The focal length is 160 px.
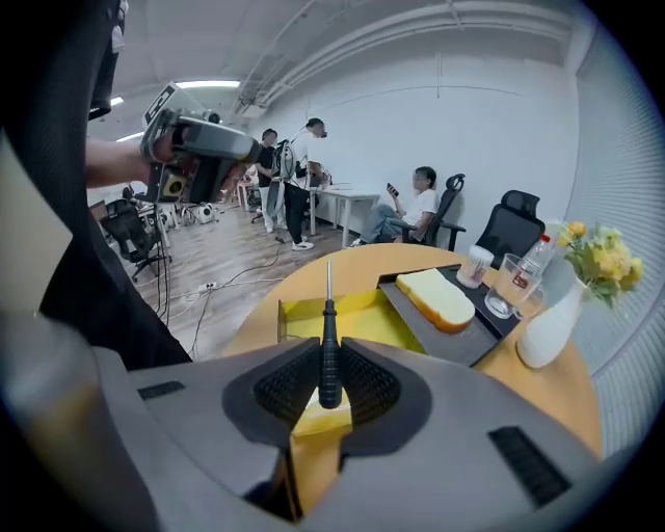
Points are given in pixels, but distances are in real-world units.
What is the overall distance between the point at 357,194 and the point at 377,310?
1.79 m

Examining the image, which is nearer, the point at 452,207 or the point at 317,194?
the point at 452,207

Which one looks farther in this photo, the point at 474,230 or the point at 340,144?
the point at 340,144

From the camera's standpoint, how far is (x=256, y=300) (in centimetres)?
124.8

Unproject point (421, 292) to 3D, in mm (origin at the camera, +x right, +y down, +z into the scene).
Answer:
(151, 53, 247)

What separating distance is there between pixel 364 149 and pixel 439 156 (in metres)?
1.04

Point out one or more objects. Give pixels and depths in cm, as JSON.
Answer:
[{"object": "black-handled screwdriver", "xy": [329, 353], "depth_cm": 10.3}, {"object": "container", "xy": [360, 315], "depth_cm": 29.8}]

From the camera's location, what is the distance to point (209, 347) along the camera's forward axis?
81.6 centimetres

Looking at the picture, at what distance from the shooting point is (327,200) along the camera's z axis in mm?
2794

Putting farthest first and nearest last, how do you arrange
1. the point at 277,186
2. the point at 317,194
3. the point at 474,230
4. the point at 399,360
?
the point at 317,194
the point at 277,186
the point at 474,230
the point at 399,360

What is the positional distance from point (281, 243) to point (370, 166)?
5.538 feet

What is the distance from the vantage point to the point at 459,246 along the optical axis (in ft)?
4.64

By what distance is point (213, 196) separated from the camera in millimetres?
159

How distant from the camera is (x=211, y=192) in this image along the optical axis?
0.514 ft

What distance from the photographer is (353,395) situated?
0.272 ft

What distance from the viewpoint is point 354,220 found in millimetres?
2443

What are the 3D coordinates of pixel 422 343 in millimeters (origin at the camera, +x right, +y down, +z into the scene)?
(124, 114, 187)

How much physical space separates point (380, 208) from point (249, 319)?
1463mm
